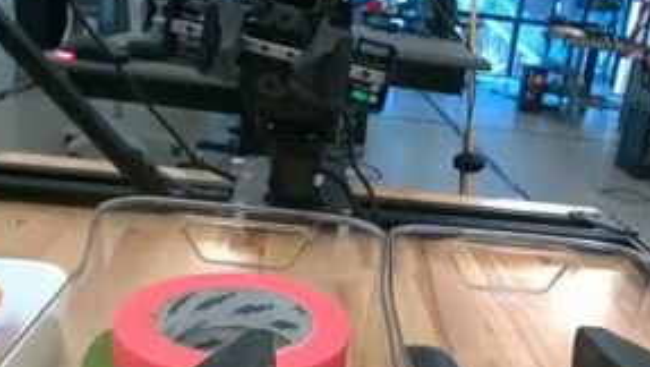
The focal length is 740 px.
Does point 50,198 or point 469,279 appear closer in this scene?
point 469,279

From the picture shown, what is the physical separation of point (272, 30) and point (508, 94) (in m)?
4.650

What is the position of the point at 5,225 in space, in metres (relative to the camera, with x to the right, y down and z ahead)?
(-0.293, 0.040, 0.687)

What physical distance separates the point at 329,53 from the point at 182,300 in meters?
0.246

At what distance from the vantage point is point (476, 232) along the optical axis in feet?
2.463

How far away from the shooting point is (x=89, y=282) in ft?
1.383

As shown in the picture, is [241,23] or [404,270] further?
[404,270]

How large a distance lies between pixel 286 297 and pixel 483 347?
0.209 metres

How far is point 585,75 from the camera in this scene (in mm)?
4757

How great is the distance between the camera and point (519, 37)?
4.846 m

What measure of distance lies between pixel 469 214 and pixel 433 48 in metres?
0.610

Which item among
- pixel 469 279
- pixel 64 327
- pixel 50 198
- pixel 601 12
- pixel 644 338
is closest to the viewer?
pixel 64 327

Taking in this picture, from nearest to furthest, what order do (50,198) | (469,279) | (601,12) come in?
(469,279) → (50,198) → (601,12)

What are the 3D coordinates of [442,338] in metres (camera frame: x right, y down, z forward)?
(0.090, 0.118, 0.548)

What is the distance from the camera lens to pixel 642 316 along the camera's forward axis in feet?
2.062

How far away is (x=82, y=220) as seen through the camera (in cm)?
72.3

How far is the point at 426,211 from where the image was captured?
0.810 metres

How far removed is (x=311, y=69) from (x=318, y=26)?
0.050 m

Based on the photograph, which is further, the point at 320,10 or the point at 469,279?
the point at 469,279

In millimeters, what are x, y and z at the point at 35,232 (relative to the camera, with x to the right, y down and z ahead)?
(-262, 45, 676)

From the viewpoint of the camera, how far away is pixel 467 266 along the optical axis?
69.9 cm

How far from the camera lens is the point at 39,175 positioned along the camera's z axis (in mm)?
784

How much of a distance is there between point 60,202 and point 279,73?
0.997 ft
